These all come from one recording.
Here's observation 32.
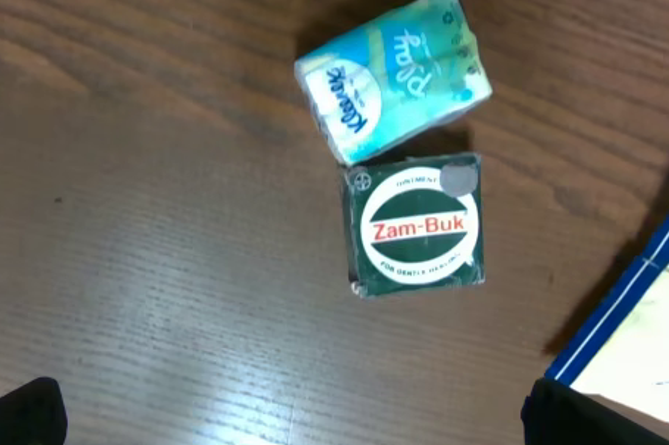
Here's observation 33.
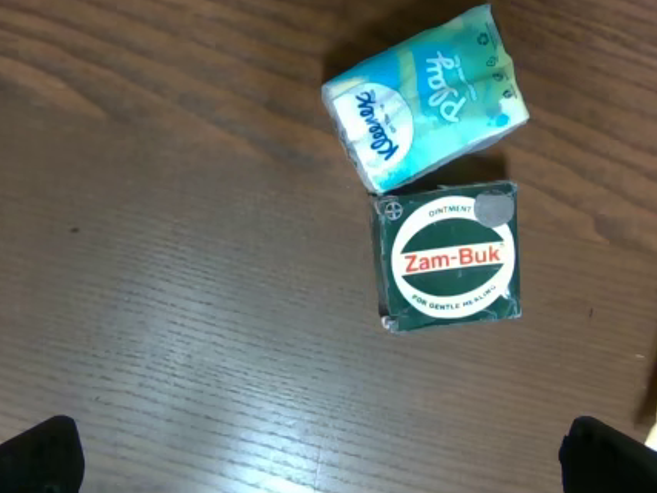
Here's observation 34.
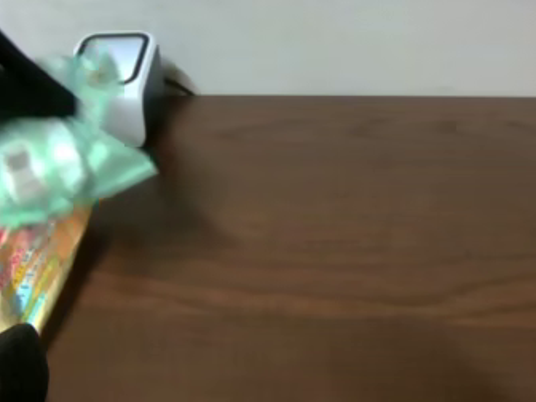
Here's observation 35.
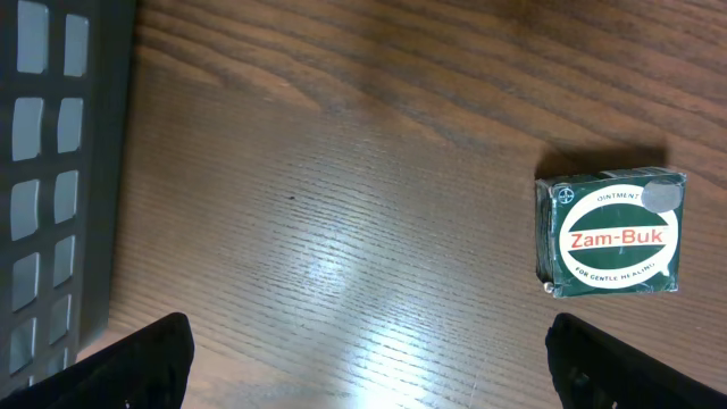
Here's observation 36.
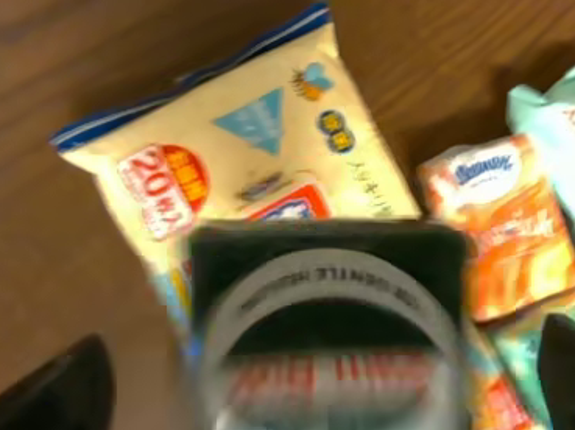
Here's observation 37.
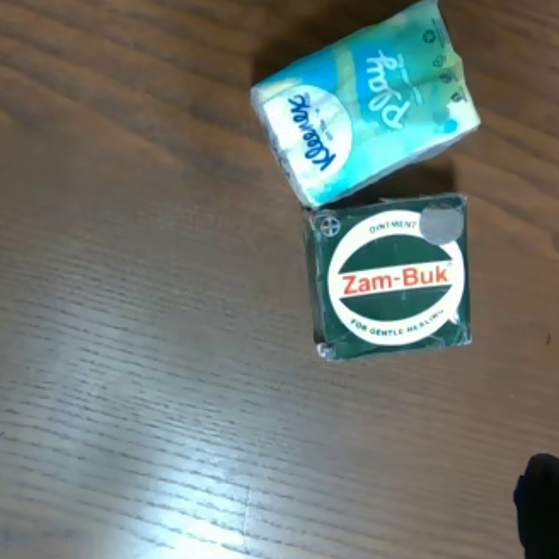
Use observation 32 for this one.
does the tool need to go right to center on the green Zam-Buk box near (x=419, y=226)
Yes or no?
Yes.

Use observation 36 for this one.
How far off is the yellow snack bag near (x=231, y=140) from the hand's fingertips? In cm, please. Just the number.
13.0

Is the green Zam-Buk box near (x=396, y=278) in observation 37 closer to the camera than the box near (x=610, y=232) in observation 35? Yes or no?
No.

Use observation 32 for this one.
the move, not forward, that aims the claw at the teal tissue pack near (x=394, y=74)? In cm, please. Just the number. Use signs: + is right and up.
4.5, 4.6

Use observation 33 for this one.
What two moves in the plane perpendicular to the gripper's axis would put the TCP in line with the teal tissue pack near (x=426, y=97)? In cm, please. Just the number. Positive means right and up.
4.5, 4.6

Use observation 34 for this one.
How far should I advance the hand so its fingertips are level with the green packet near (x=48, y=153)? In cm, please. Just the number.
18.5

